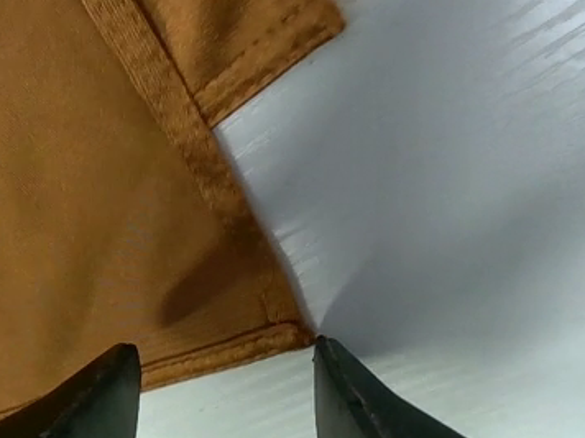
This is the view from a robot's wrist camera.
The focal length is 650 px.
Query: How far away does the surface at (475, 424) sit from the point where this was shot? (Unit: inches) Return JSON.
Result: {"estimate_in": 6.1}
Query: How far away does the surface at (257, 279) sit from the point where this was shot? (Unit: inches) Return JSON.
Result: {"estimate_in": 5.7}
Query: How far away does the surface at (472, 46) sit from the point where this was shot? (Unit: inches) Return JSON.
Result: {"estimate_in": 4.4}
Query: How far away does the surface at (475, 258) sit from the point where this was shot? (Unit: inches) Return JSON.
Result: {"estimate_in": 5.2}
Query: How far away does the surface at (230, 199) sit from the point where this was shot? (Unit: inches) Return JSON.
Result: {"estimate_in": 5.3}
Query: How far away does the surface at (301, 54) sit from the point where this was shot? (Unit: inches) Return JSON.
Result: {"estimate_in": 4.6}
